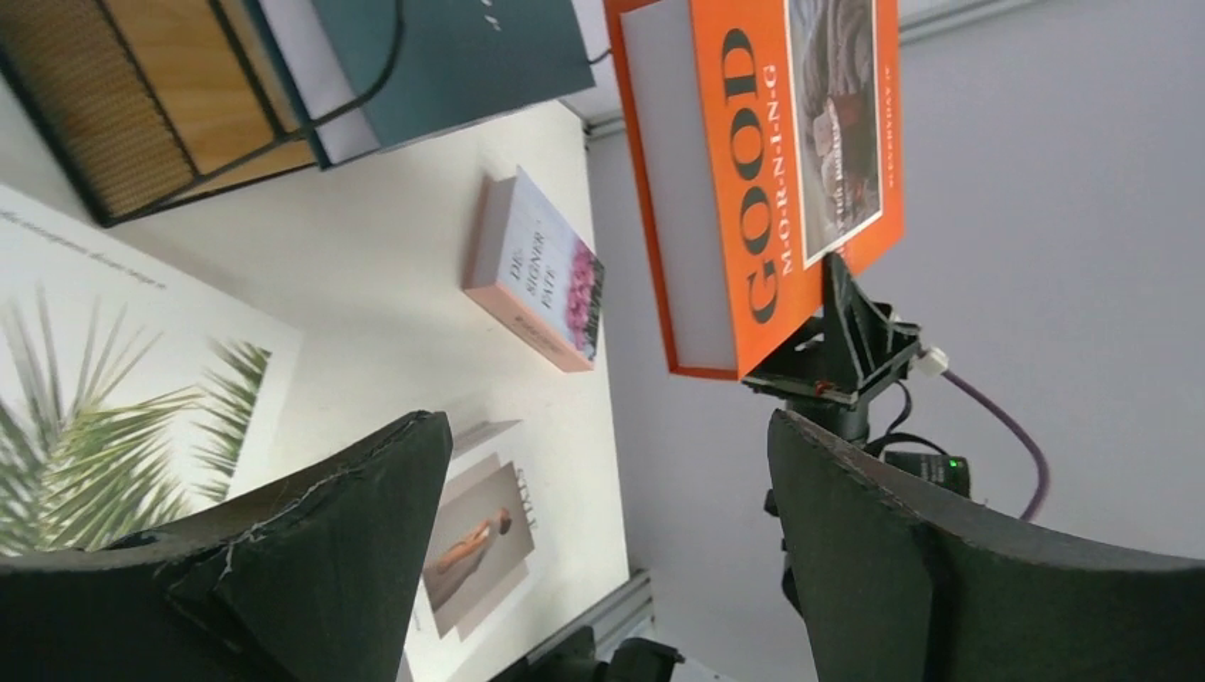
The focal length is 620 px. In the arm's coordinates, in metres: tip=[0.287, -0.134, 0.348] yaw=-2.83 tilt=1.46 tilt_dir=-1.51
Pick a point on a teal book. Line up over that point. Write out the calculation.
Teal book: pixel (490, 57)
Spot straight below the gripper: (7, 506)
Error right in the image ≈ 0.070 m
Error up in the image ≈ 0.255 m
Image right, in the arm's axes = (cos(yaw), sin(yaw)) = (cos(-2.83), sin(-2.83)) = (-0.952, -0.307)
Image up, in the arm's axes = (-sin(yaw), cos(yaw)) = (0.307, -0.952)
Move = error right · image right + error up · image up = 0.070 · (-0.952, -0.307) + 0.255 · (0.307, -0.952) = (0.012, -0.264) m
Target = tip + move = (0.287, -0.134) + (0.012, -0.264) = (0.299, -0.398) m
Length of the move = √(0.012² + (-0.264)²) = 0.264 m
Lined up to begin with (within 0.02 m)? 0.264 ≥ 0.02, so no
